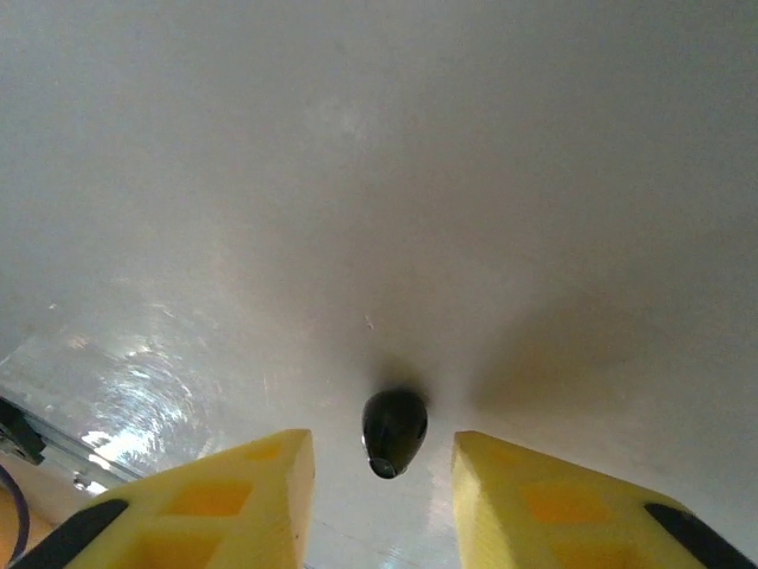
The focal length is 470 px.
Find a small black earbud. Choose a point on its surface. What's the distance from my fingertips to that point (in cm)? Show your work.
Where the fingertips would meet: at (383, 451), depth ≈ 9.4 cm
Small black earbud: at (396, 411), depth ≈ 9.1 cm
Ahead = object depth - fingertip depth = 9.1 - 9.4 = -0.3 cm
Right of the fingertips ≈ 0.2 cm
Down from the fingertips ≈ -0.9 cm
Total distance = √(ahead² + right² + down²) = √((-0.3)² + 0.2² + (-0.9)²) = 1.0 cm
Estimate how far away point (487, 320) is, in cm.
7.4
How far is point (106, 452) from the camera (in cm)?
24.6
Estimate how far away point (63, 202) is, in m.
0.100
